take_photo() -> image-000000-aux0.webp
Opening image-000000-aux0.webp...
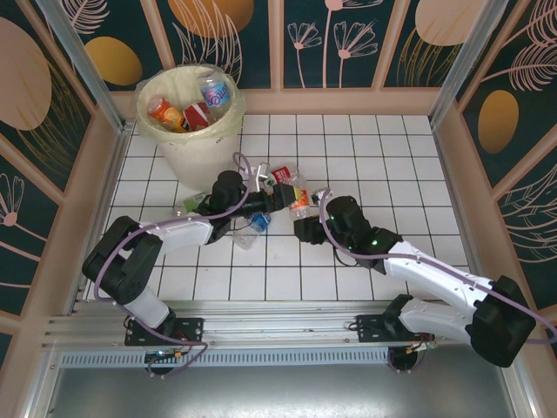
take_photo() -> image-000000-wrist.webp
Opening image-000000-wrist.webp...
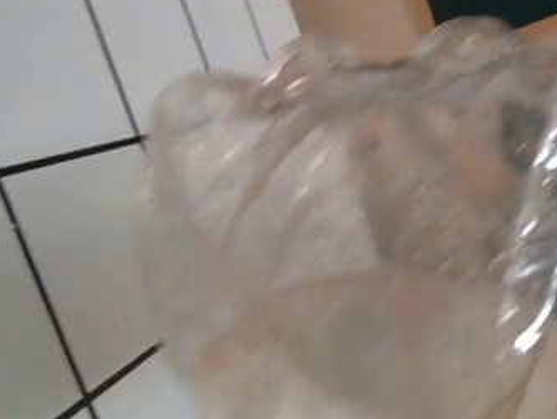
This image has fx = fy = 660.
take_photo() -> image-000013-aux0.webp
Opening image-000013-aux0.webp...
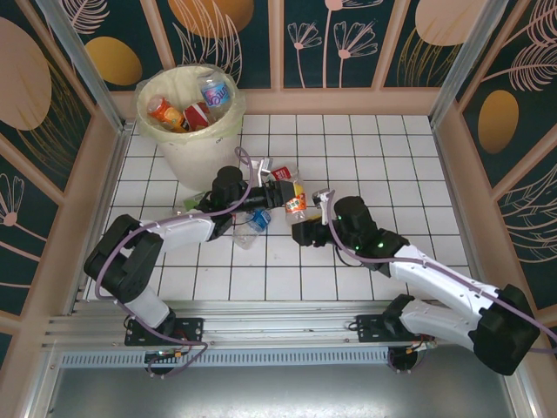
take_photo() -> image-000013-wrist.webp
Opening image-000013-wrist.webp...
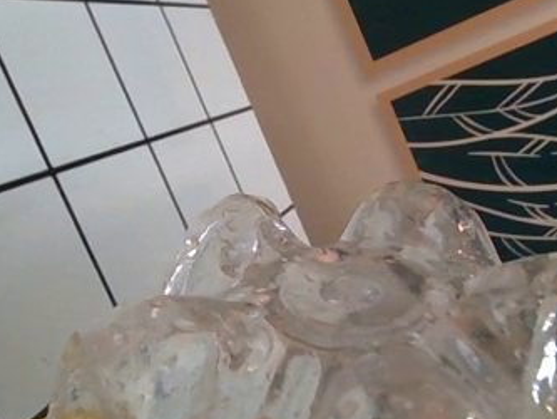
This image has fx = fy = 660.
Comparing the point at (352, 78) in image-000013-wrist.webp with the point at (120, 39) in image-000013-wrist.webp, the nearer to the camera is the point at (120, 39) in image-000013-wrist.webp.
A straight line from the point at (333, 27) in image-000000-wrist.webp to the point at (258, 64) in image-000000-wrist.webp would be eighteen centimetres long.
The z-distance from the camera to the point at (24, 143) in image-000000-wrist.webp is twenty-nine centimetres.
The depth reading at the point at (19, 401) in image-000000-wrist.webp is twenty-five centimetres.
